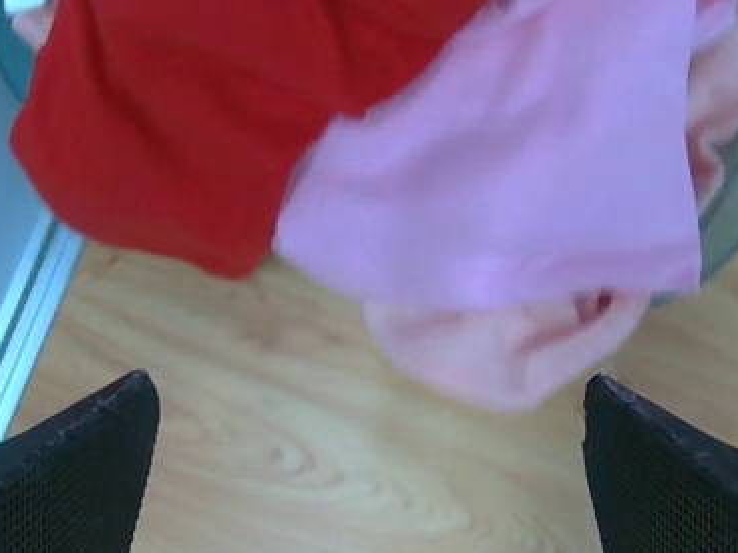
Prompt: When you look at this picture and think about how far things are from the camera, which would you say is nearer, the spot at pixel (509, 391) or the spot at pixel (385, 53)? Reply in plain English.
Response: The spot at pixel (385, 53) is the nearer one.

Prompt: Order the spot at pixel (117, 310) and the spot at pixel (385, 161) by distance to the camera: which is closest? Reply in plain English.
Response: The closer one is the spot at pixel (385, 161).

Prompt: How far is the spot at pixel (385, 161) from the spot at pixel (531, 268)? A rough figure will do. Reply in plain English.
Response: Best guess: 0.07m.

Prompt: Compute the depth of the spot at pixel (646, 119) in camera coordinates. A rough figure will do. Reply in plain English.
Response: That's 0.27m.

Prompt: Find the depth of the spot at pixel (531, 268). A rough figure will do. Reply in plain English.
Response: 0.29m or so.

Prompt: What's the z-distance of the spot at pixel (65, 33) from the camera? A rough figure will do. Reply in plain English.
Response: I'd say 0.31m.

